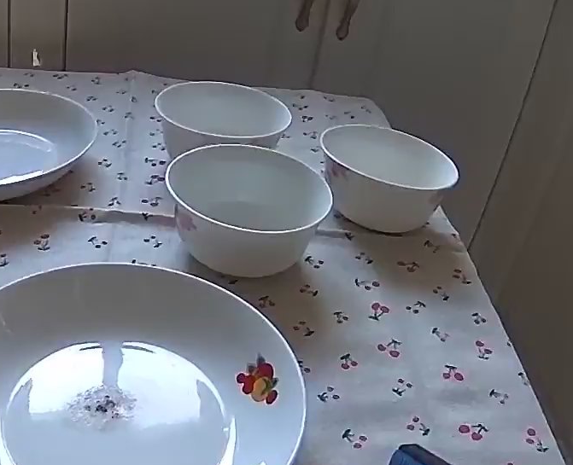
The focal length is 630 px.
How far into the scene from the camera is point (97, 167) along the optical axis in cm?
50.1

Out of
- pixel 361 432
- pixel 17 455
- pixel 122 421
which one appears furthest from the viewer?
pixel 361 432

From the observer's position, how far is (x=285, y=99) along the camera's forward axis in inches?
27.16

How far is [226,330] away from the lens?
1.106 ft

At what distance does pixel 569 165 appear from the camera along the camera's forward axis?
0.92 m

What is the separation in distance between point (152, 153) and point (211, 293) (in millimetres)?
230

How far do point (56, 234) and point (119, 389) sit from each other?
6.04 inches

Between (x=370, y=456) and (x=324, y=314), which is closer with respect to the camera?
(x=370, y=456)

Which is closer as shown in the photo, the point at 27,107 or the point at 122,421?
the point at 122,421

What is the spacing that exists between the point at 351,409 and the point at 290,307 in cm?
8.7

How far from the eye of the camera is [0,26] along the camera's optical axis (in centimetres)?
84.1

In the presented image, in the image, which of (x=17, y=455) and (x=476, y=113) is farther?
(x=476, y=113)

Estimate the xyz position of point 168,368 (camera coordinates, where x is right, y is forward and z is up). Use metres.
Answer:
(-0.061, 0.325, -0.071)

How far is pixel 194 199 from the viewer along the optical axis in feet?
1.43

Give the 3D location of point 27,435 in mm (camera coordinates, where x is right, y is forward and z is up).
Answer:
(-120, 271, -95)

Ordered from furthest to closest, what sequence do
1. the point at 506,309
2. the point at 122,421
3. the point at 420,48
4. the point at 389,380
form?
the point at 506,309 → the point at 420,48 → the point at 389,380 → the point at 122,421

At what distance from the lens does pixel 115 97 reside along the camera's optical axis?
623 mm

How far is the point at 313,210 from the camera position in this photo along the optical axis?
0.43m

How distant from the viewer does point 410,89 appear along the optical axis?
3.281 ft

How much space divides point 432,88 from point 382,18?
5.88 inches

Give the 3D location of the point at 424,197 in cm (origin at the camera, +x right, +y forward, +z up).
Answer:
(10.0, 45.2, 2.6)

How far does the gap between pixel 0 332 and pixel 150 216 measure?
16.5cm

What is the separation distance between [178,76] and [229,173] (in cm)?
53.7
